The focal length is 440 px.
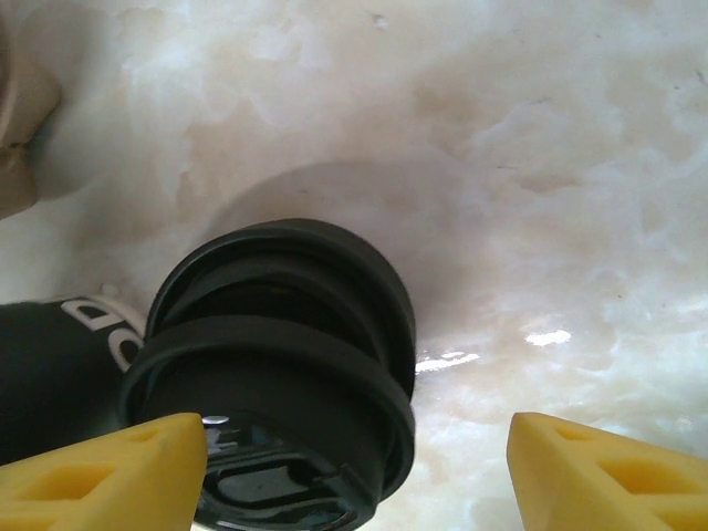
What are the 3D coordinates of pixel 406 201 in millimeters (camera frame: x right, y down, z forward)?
(19, -25, 159)

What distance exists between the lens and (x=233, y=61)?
0.526 ft

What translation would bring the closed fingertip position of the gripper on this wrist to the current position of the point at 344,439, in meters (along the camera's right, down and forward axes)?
(-0.003, 0.006, 0.011)

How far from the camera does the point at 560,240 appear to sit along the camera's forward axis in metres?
0.153

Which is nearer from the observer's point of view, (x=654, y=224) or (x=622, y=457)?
(x=622, y=457)

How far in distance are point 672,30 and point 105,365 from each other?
216mm

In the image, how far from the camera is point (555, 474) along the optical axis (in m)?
0.073

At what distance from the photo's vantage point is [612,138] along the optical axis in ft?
0.477

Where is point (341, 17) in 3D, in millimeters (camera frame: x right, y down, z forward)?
(-5, -89, 152)

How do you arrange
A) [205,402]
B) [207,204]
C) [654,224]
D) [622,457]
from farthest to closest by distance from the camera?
[207,204] → [654,224] → [205,402] → [622,457]

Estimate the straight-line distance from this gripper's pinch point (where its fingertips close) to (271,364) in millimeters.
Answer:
27

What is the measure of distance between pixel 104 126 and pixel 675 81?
0.206 meters

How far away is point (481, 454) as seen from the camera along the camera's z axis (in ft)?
0.552

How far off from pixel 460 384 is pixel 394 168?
0.278 ft

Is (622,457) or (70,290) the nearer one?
(622,457)

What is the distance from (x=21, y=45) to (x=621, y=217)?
0.775ft

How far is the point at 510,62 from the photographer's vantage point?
0.146m

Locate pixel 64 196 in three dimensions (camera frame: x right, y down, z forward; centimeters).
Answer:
(-12.0, -3.1, 17.9)

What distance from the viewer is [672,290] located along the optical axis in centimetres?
15.0

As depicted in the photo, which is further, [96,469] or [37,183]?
[37,183]

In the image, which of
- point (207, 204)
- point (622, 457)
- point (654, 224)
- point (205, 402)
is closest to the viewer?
point (622, 457)

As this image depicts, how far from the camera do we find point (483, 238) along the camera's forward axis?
157 mm

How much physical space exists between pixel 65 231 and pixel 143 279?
3.9cm

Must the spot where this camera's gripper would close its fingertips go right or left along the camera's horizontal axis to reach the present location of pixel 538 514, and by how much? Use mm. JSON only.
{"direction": "right", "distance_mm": 34}

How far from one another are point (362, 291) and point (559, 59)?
10.3 cm

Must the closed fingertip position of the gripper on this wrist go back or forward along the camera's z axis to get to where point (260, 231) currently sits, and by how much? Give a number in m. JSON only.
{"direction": "forward", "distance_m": 0.034}

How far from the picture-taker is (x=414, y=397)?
0.169 metres
